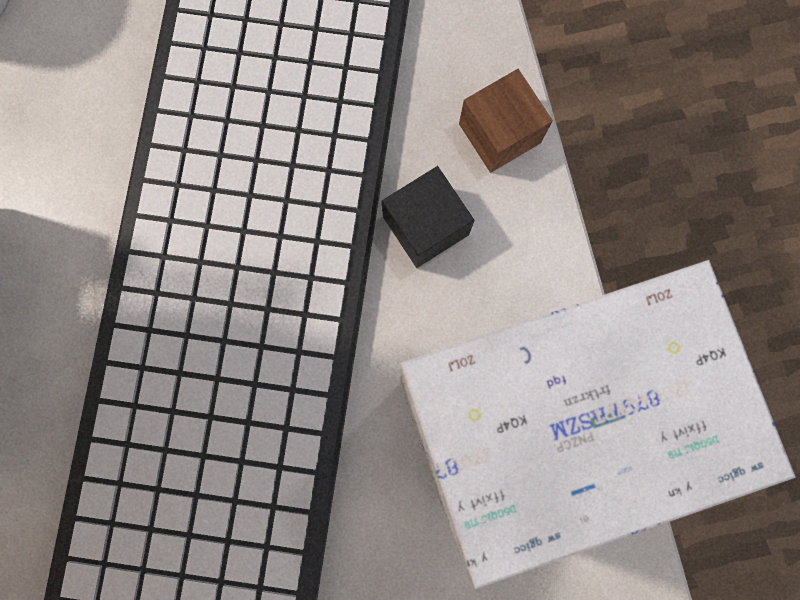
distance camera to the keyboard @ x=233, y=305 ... 37.7 cm
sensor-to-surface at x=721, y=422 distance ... 20.5 cm
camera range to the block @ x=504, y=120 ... 37.1 cm
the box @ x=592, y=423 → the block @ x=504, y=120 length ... 20.8 cm
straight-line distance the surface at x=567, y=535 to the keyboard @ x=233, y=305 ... 22.7 cm
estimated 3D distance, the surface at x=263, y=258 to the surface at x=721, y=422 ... 24.0 cm
